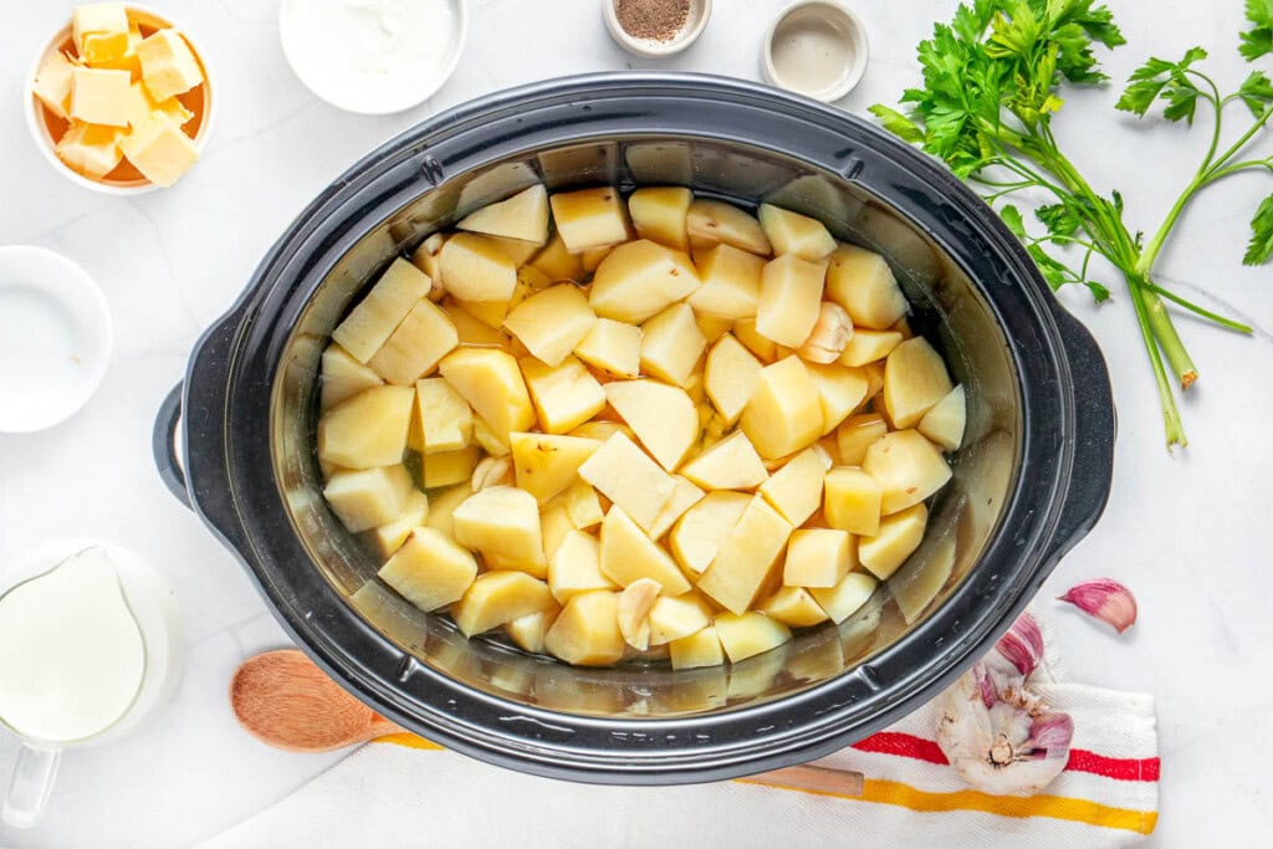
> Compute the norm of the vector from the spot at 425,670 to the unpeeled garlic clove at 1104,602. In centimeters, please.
31.6 cm.
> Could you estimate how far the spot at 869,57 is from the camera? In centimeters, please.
76.3 cm.
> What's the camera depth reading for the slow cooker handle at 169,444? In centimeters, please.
68.5 cm.
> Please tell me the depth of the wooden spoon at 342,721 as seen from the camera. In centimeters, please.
77.0 cm.
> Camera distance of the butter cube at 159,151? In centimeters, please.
72.7 cm.
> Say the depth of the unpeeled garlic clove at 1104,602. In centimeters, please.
77.3 cm.
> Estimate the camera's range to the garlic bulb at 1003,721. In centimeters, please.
76.2 cm.
